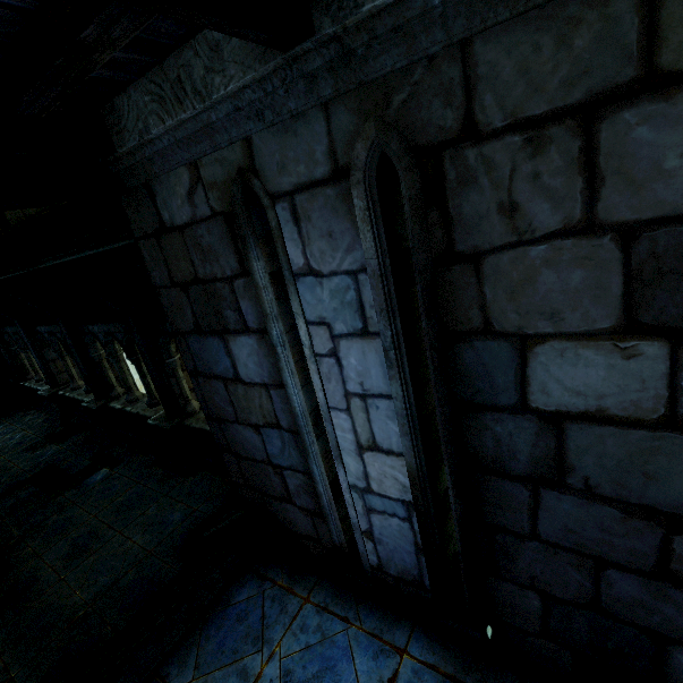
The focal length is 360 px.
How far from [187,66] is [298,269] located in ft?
4.17

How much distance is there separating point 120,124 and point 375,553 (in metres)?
3.90

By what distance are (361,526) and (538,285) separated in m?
2.47

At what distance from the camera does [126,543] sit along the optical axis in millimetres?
5983

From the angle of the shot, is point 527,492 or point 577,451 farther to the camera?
point 527,492

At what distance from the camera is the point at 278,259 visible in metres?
2.65

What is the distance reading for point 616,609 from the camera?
7.03 ft

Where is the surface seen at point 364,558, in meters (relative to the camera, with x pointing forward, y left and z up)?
(3.31, -0.20, -1.96)

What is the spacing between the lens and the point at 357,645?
10.1 ft

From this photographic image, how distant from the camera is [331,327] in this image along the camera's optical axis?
2.43 meters

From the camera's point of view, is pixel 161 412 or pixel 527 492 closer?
pixel 527 492

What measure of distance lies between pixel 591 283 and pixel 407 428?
1353 mm

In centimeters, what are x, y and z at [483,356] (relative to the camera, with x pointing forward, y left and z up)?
(194, -76, -8)

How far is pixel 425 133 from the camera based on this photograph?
5.40 ft

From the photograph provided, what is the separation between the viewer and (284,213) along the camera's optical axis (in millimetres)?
2240

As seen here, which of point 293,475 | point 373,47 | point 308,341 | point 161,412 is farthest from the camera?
point 161,412

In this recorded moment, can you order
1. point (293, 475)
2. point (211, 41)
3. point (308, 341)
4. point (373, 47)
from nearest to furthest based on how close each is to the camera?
point (373, 47)
point (211, 41)
point (308, 341)
point (293, 475)

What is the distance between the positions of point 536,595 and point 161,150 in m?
3.94

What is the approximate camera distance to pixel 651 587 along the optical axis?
1980 mm

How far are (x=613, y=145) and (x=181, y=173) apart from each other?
2.53m

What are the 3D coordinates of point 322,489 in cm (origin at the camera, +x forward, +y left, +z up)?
(322, 17, -130)

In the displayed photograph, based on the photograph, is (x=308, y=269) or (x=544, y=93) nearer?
(x=544, y=93)

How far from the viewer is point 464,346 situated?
1.96m
